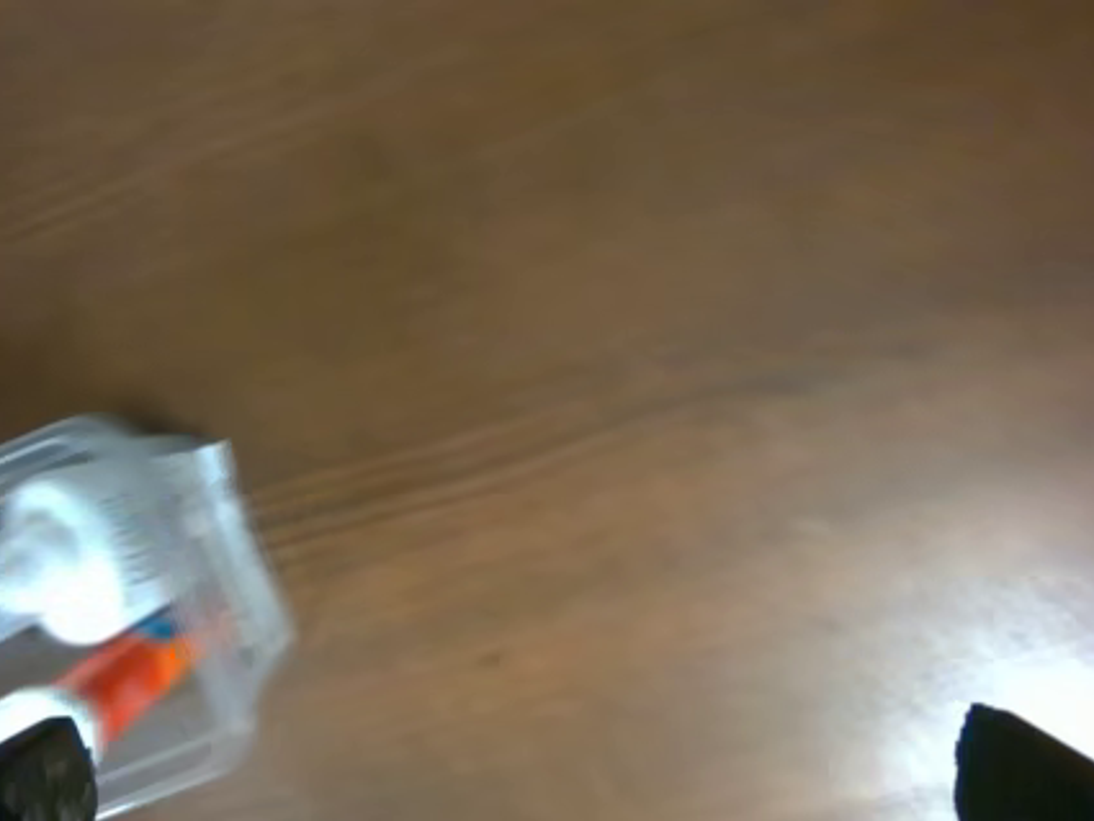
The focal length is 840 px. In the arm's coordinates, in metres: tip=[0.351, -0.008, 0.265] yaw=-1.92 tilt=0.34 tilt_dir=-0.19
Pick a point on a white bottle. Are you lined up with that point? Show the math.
White bottle: pixel (63, 575)
Going straight down, the gripper lands at: (531, 484)
Error right in the image ~ -0.151 m
Error up in the image ~ -0.020 m
Image right, in the arm's axes = (cos(yaw), sin(yaw)) = (cos(-1.92), sin(-1.92)) = (-0.342, -0.940)
Image up, in the arm's axes = (-sin(yaw), cos(yaw)) = (0.940, -0.342)
Move = error right * image right + error up * image up = -0.151 * (-0.342, -0.940) + (-0.020) * (0.940, -0.342) = (0.033, 0.149) m
Target = tip + move = (0.351, -0.008) + (0.033, 0.149) = (0.384, 0.141) m
Distance to move = sqrt(0.033**2 + 0.149**2) = 0.153 m
Lined up (within 0.02 m)? 0.153 >= 0.02, so no
